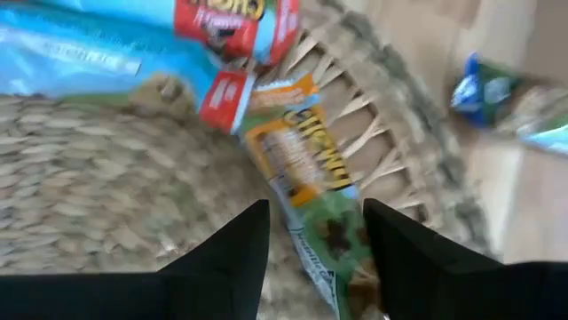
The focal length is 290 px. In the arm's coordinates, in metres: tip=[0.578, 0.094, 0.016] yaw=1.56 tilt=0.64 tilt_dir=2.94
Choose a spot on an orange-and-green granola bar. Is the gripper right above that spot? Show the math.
Orange-and-green granola bar: at (305, 178)
Going straight down, the gripper lands at: (318, 209)
Offset right in the picture ≈ -0.007 m
Offset up in the picture ≈ 0.009 m
Picture right, in the arm's axes = (cos(yaw), sin(yaw)) = (cos(1.56), sin(1.56)) = (0.011, 1.000)
Picture up, in the arm's axes = (-sin(yaw), cos(yaw)) = (-1.000, 0.011)
Move = offset right · picture right + offset up · picture up = -0.007 · (0.011, 1.000) + 0.009 · (-1.000, 0.011) = (-0.009, -0.007) m
Target = tip + move = (0.578, 0.094) + (-0.009, -0.007) = (0.569, 0.087) m
Length of the move = √((-0.009)² + (-0.007)²) = 0.011 m
Lined up (within 0.02 m)? 0.011 < 0.02, so yes
